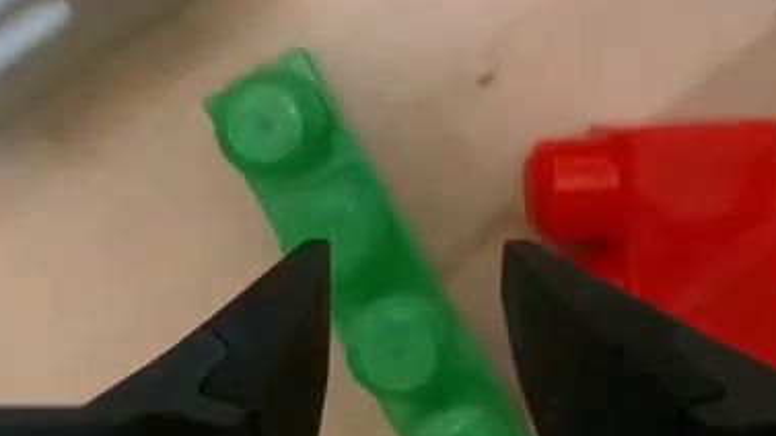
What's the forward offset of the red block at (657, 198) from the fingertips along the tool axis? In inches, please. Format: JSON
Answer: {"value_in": 2.1}
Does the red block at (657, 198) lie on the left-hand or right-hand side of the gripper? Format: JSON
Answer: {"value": "right"}
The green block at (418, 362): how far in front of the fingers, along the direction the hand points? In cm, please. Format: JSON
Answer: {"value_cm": 3.1}
